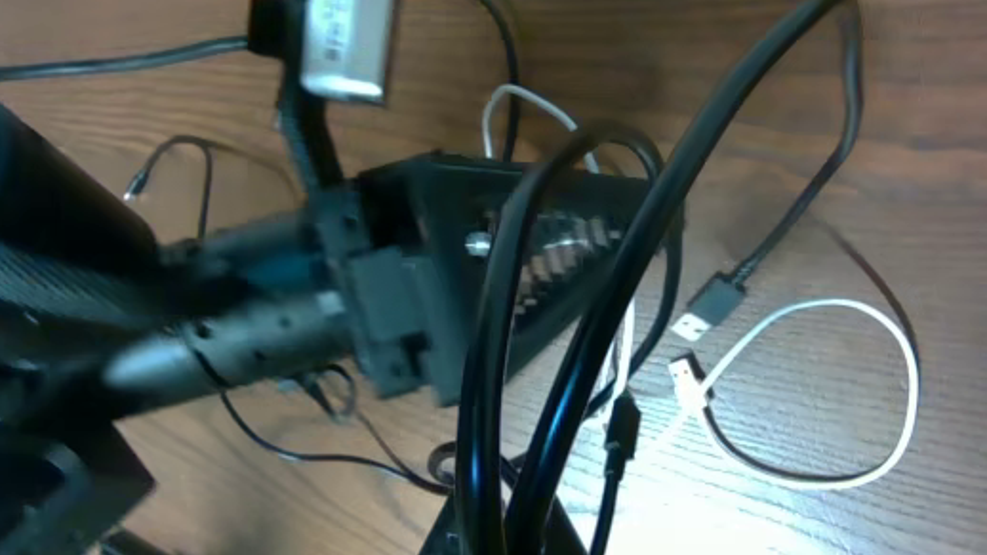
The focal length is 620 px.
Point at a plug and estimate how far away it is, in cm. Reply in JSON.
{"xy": [713, 304], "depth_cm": 30.4}
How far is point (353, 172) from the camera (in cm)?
41.5
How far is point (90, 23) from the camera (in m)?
0.553
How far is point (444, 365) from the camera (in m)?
0.161
